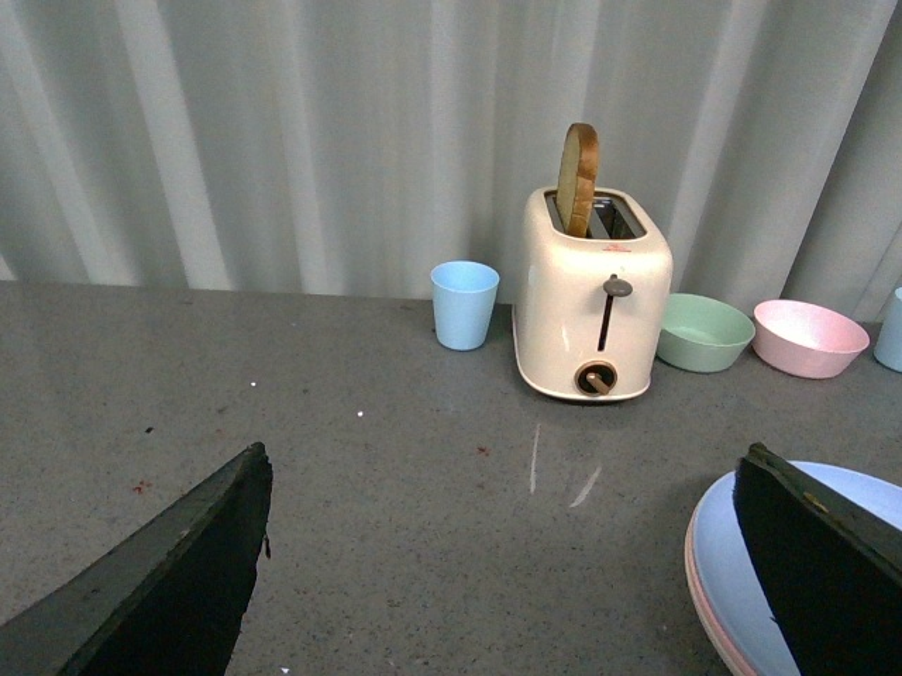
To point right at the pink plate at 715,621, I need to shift 15.4 cm right and 24.8 cm down.
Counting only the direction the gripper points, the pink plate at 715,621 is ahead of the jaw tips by 13.4 cm.
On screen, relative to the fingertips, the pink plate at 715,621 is lower.
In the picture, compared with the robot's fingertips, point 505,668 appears lower.
